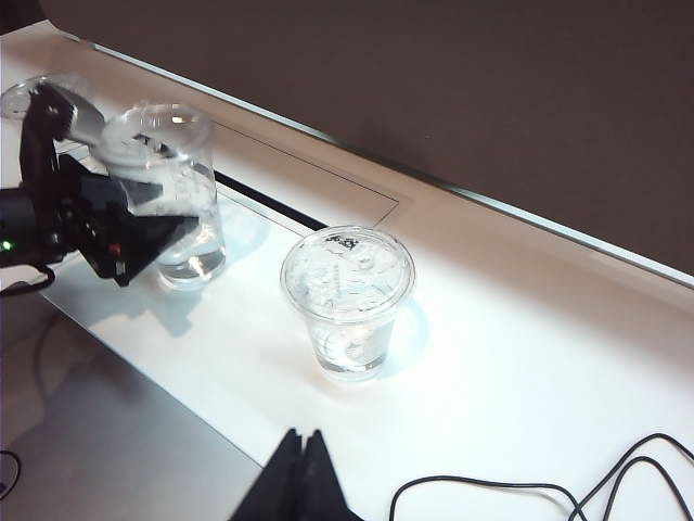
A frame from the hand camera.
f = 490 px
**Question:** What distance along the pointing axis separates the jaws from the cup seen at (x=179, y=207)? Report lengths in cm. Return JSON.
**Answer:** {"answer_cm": 30.5}

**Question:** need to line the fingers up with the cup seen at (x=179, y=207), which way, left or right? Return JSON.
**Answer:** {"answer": "left"}

